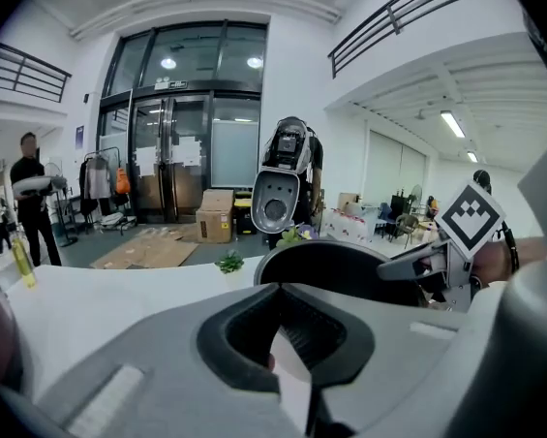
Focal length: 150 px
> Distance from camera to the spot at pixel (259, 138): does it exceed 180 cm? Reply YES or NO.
YES
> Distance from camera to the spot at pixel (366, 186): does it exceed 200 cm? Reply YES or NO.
YES
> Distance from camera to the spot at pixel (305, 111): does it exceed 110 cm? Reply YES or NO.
YES
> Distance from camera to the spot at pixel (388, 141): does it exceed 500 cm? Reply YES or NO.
NO
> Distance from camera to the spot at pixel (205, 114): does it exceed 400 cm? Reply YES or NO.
NO
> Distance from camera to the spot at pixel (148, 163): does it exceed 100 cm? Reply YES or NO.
YES
